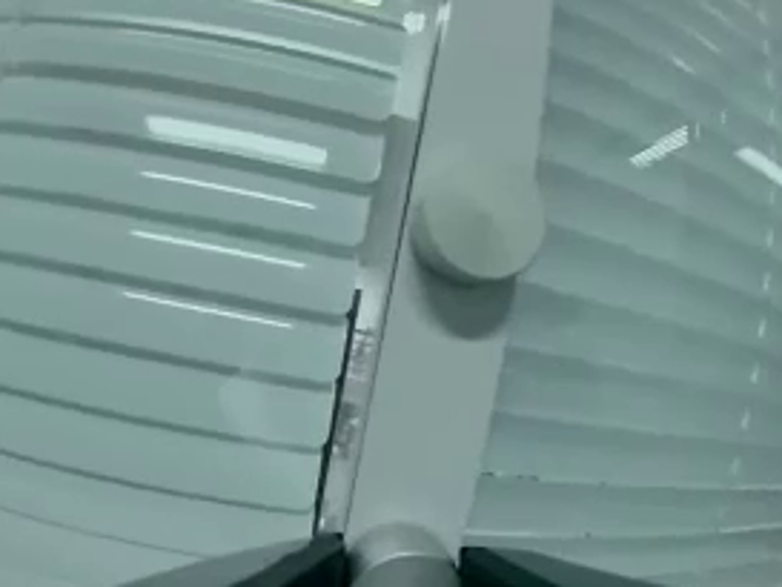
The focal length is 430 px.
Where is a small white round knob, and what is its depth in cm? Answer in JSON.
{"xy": [479, 227], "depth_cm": 10.5}
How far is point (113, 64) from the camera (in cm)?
10.8
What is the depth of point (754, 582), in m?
0.17
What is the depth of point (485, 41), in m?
0.11
